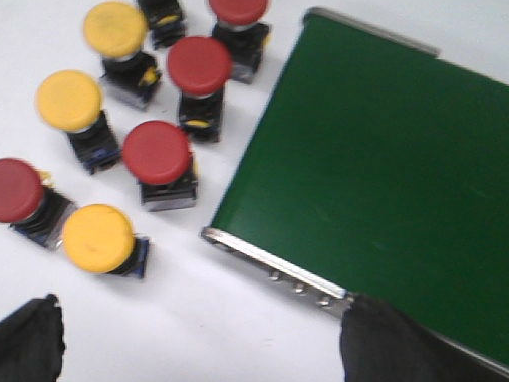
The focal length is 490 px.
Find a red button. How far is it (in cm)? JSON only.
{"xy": [8, 188], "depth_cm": 26.7}
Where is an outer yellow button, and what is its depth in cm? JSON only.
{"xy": [97, 232], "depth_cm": 26.0}
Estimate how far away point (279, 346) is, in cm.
31.5
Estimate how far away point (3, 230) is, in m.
0.340
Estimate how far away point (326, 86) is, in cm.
28.4
